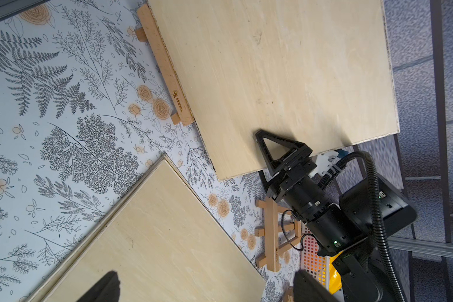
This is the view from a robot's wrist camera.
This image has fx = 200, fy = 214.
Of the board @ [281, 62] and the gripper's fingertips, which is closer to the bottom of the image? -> the gripper's fingertips
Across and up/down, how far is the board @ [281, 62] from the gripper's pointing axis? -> right: 0.116 metres, up: 0.087 metres
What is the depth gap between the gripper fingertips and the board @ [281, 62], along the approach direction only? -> 0.267 metres
